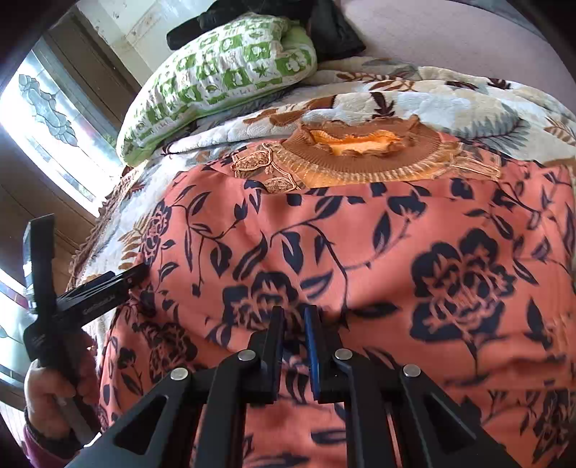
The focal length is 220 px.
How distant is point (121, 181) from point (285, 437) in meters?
0.667

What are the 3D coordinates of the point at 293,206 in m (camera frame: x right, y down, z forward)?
(0.001, -0.035, 0.161)

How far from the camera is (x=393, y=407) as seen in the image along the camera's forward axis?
61 mm

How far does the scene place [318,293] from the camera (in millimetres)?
133

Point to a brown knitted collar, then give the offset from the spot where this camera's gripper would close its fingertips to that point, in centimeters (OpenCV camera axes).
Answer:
[364,158], offset (6.5, -12.4, 5.3)

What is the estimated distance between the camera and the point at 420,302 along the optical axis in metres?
0.109

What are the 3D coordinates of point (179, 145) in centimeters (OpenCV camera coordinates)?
(-21.8, -20.9, 35.0)

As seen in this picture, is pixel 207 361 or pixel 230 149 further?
pixel 230 149

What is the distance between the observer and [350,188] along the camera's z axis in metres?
0.162

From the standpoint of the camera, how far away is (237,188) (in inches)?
7.64

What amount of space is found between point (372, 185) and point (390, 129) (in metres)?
0.090

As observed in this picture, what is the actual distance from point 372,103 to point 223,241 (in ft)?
0.804

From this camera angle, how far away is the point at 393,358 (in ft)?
0.330

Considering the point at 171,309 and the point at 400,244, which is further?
the point at 171,309

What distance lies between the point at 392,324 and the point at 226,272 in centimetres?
11.6

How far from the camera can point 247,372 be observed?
0.236ft

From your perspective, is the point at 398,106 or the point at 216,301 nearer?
the point at 216,301

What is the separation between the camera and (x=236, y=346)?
13.2cm

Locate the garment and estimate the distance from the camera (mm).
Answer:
(360,252), 130 mm
